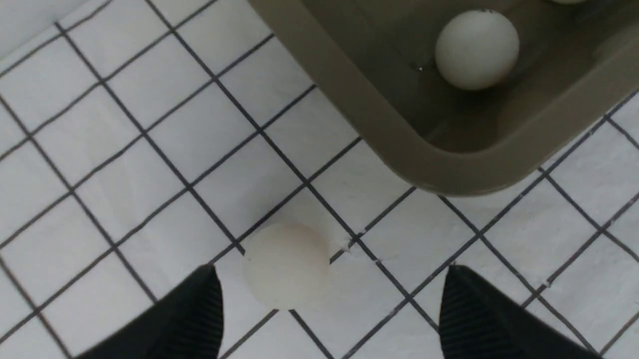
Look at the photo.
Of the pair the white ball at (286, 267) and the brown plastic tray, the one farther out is the brown plastic tray.
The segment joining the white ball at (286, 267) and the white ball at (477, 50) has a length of 5.4 inches.
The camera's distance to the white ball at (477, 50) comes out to 8.6 inches.
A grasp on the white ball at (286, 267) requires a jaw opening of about 1.6 inches.
